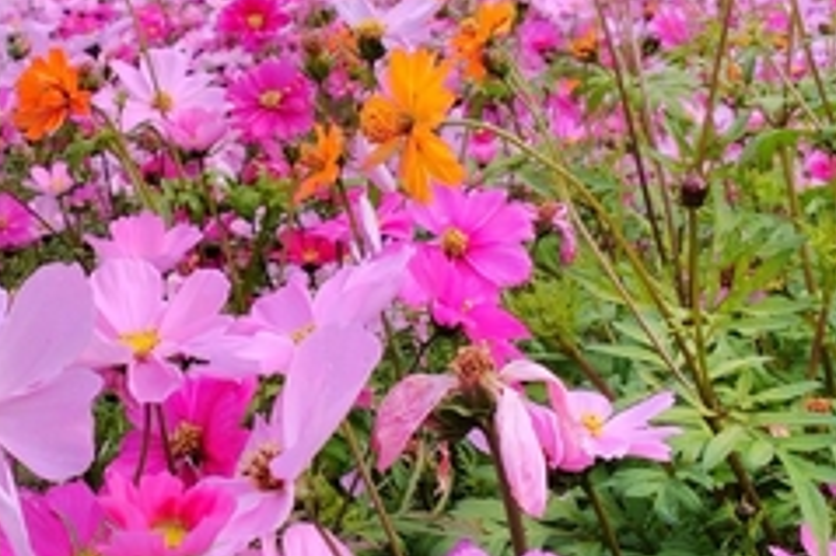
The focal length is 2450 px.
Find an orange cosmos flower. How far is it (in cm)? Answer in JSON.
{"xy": [411, 124], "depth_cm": 76.0}
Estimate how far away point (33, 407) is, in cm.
56.1
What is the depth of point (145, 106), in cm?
96.4
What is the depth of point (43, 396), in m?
0.560
